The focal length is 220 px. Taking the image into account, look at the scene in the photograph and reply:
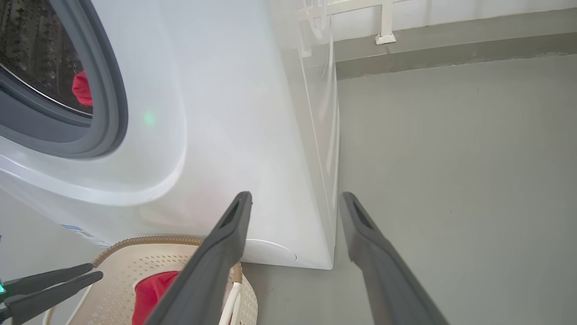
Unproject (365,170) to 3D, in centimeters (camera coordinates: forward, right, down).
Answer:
(53.1, 18.9, 2.3)

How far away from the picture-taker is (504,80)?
63.2cm

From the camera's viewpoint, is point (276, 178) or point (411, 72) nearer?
point (276, 178)

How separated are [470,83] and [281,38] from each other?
0.79 metres

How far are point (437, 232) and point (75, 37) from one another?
21.43 inches

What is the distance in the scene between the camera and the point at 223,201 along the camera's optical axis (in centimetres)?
26.8

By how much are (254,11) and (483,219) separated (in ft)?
1.64

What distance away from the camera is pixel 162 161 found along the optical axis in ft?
0.85

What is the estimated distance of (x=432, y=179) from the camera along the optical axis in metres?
0.47

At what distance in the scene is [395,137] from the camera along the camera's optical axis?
58.4cm

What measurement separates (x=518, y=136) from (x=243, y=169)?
2.119 feet

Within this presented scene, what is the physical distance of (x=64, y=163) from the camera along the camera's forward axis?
1.000 ft

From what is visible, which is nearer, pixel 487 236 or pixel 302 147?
pixel 302 147

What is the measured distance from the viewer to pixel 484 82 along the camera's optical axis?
0.65 meters

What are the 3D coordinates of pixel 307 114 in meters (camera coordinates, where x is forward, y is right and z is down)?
(0.190, 0.018, -0.040)

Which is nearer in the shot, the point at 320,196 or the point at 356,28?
the point at 320,196

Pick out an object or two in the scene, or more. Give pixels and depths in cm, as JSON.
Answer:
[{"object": "washing machine", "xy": [234, 112], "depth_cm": 16.9}, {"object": "small label", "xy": [78, 231], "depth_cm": 48.3}, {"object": "basket", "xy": [148, 240], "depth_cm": 37.0}]

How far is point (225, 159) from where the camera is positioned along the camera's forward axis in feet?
0.69
